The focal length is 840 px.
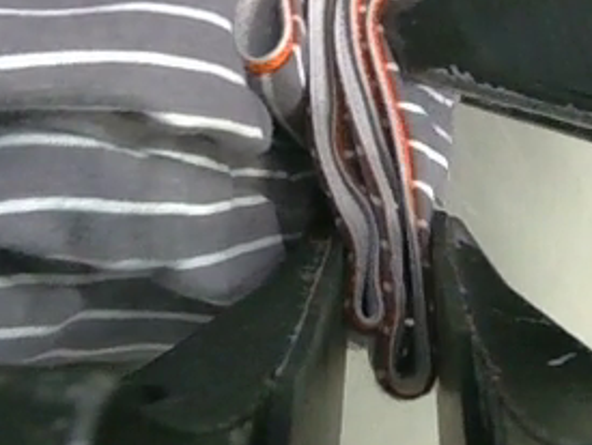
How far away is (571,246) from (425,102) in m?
0.11

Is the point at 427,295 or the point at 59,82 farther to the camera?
the point at 427,295

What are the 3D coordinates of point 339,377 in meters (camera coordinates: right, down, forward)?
(0.007, 0.024, 0.137)

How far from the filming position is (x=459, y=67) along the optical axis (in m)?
0.12

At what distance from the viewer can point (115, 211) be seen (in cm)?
11.1

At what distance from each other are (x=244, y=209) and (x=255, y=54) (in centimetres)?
2.4

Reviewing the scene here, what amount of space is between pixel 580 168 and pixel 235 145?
0.15m

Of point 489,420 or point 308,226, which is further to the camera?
point 308,226

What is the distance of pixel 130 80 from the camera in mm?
106

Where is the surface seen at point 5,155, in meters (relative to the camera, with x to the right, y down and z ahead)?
(-0.035, -0.008, 0.106)

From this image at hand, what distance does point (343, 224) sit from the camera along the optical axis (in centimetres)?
13.4

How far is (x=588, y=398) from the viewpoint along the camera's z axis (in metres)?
0.07

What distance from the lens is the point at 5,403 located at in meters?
0.04

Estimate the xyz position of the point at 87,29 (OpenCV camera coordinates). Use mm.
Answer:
(-26, -24, 106)

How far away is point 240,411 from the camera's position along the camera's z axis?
71mm

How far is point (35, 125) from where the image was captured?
0.354 feet

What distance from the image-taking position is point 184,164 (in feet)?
0.40

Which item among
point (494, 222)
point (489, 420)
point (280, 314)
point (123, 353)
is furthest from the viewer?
point (494, 222)

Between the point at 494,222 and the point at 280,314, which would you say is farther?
the point at 494,222

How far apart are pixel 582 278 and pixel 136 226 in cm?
17.3

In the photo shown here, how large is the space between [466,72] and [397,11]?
0.01m

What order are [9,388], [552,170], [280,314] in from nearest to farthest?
[9,388]
[280,314]
[552,170]

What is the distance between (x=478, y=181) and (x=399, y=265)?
0.241 ft
